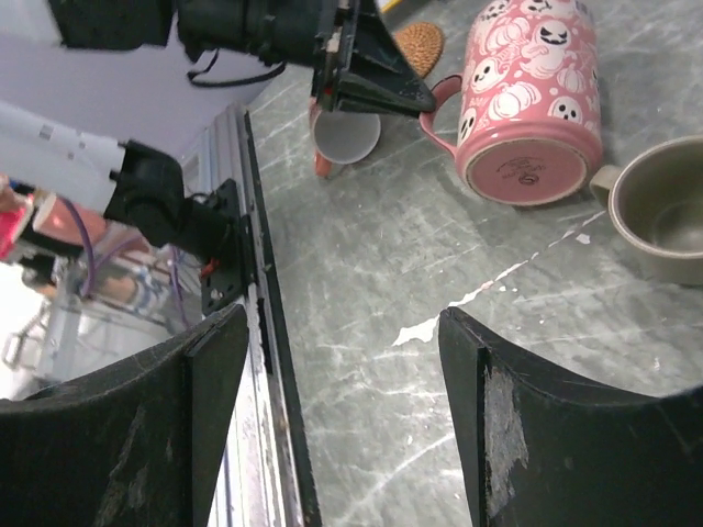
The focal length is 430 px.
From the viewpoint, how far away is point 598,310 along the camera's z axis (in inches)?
10.00

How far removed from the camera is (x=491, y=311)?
11.61 inches

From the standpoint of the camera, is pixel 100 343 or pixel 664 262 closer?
pixel 664 262

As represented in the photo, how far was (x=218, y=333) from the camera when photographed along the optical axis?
0.118m

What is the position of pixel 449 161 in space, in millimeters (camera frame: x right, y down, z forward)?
(78, -85, 373)

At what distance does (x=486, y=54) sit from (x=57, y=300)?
3.166 ft

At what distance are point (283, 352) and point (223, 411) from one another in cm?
29.2

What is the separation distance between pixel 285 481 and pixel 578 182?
1.019ft

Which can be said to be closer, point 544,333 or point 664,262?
point 664,262

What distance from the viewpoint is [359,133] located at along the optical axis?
0.429 metres

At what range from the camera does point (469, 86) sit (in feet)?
0.917

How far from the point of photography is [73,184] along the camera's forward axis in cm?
40.6

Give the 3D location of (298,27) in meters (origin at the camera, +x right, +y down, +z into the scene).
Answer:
(-0.045, -0.171, 0.315)

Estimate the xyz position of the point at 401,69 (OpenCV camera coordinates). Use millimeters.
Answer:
(33, -153, 345)

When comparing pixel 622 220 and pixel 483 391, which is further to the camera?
pixel 622 220

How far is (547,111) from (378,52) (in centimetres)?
16.2

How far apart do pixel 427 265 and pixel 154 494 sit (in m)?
0.280

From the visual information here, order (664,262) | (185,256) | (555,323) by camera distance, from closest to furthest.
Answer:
(664,262) → (555,323) → (185,256)

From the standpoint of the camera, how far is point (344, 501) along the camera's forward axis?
305mm

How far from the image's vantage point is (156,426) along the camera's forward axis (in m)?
0.083

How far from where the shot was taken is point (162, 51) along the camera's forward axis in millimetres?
633

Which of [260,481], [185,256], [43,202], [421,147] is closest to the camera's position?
[260,481]

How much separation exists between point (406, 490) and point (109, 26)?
15.11 inches
